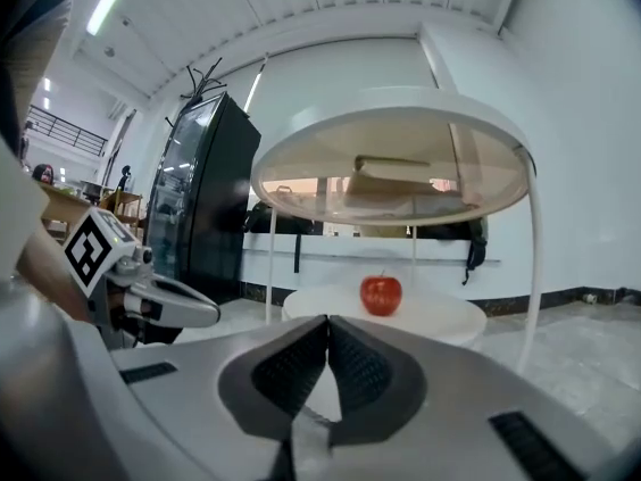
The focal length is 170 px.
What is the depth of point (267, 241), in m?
0.928
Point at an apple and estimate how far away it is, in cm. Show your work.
Pixel: (382, 295)
Edge pixels: (360, 296), (401, 296)
Size in the image = 401 − 360 = 41 px
Actual size ≈ 7.3 cm
Depth = focal length × actual size / size in the image = 170 × 7.3 / 41 = 30.3 cm
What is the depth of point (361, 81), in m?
1.189
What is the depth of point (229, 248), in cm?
85.0
